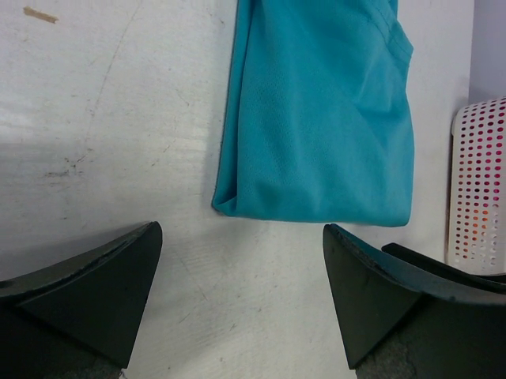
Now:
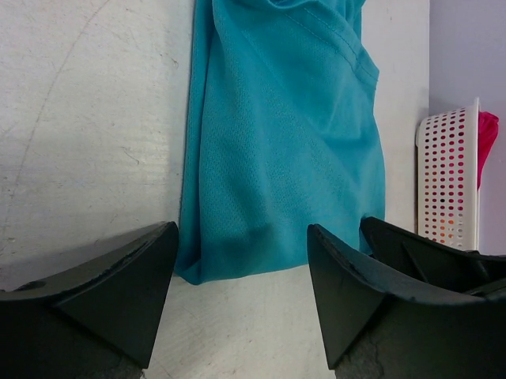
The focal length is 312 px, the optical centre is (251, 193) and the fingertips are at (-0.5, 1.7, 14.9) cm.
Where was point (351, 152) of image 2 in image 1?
[381, 122]
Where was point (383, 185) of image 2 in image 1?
[411, 162]
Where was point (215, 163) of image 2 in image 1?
[253, 110]
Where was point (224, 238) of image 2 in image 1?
[258, 178]
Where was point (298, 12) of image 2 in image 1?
out of view
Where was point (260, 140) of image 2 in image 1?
[294, 94]
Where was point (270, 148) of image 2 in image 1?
[303, 104]
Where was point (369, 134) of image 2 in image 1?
[400, 109]
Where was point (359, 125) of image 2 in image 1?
[390, 98]
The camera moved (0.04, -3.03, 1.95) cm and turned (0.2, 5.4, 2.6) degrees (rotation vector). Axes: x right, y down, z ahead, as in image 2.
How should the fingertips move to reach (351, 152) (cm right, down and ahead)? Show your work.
Same point in image 1: (381, 122)
Lens distortion: small
With the camera's turn undone = (381, 122) rotated by (-0.2, -5.4, -2.6) degrees = (344, 121)
Disparity in y = 121 - 152 = -31 px
Pixels from centre = 121 - 193 = -72 px
Depth = (focal length · move down - pixels from centre · move ahead) / disparity = (312 · (-3.03) - (-72) · 1.95) / (-31) = (-945.36 - (-140.4)) / (-31) = -804.96 / (-31) = 26.0 cm
Right of the camera = (x - centre x) · depth / focal length = (351 - 251) · 26.0 / 312 = 8.3 cm
Down from the camera = (y - centre y) · depth / focal length = (152 - 193) · 26.0 / 312 = -3.4 cm
Offset = (right, down, depth) - fingertips = (8.3, -3.4, 26.0) - (-0.5, 1.7, 14.9) = (8.8, -5.1, 11.1) cm
Between the fingers? no
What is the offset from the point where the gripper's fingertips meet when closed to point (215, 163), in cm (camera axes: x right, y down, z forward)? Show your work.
Same point in image 1: (253, 110)
Lens distortion: small
With the camera's turn undone = (253, 110) rotated by (-0.2, -5.4, -2.6) degrees = (220, 111)
Disparity in y = 111 - 163 = -52 px
Pixels from centre = 111 - 193 = -82 px
Depth = (focal length · move down - pixels from centre · move ahead) / disparity = (312 · (-3.03) - (-82) · 1.95) / (-52) = (-945.36 - (-159.9)) / (-52) = -785.46 / (-52) = 15.1 cm
Right of the camera = (x - centre x) · depth / focal length = (215 - 251) · 15.1 / 312 = -1.7 cm
Down from the camera = (y - centre y) · depth / focal length = (163 - 193) · 15.1 / 312 = -1.5 cm
Offset = (right, down, depth) - fingertips = (-1.7, -1.5, 15.1) - (-0.5, 1.7, 14.9) = (-1.2, -3.2, 0.2) cm
Between the fingers? no
